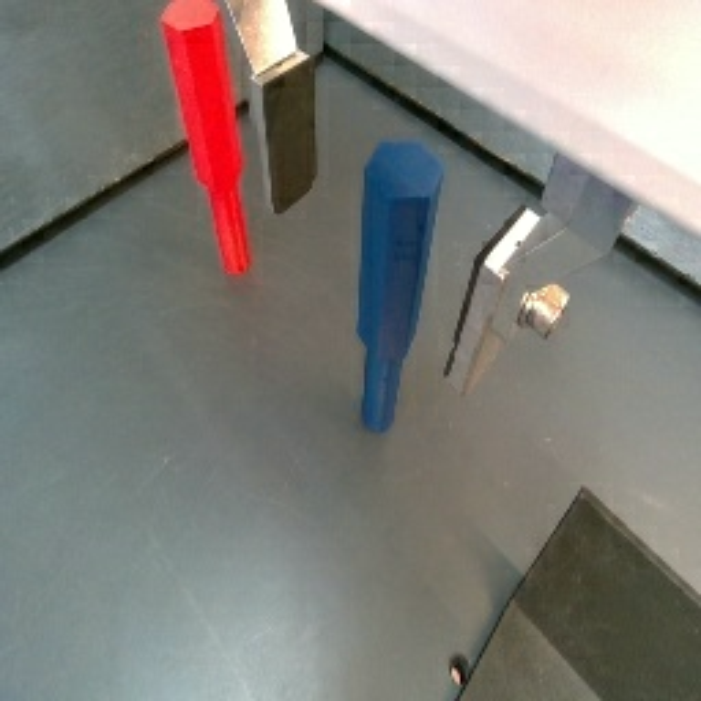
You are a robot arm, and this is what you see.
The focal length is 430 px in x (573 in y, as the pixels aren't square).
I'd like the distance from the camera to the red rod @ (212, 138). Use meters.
0.183 m
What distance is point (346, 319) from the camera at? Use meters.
0.225 m
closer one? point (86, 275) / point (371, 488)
point (371, 488)
